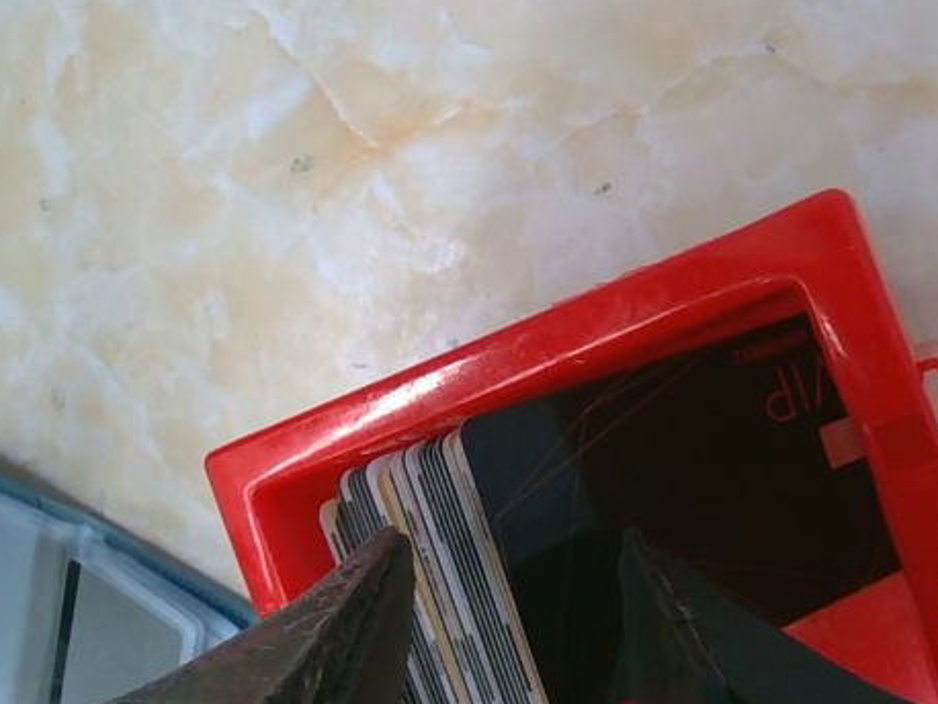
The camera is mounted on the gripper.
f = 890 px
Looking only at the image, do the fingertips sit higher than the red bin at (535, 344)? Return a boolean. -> False.
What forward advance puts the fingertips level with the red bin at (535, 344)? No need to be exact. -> 2 cm.
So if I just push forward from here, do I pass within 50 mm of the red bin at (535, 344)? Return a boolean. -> True
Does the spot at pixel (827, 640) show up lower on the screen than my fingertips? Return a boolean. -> True.
